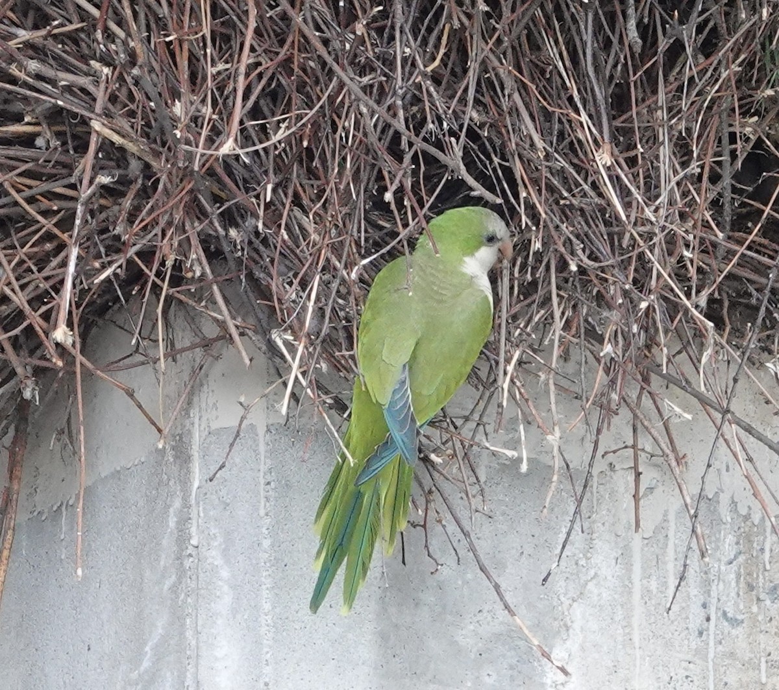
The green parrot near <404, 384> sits 0.98 m from the camera.
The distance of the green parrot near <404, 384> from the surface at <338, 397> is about 0.07 m.
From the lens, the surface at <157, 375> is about 1.04 m away.
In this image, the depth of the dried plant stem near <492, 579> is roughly 0.98 m.
